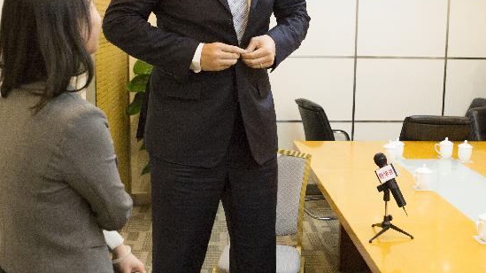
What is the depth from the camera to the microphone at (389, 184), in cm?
192.8
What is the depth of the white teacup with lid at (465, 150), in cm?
312.5
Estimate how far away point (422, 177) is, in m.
2.54
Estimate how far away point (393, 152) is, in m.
3.11
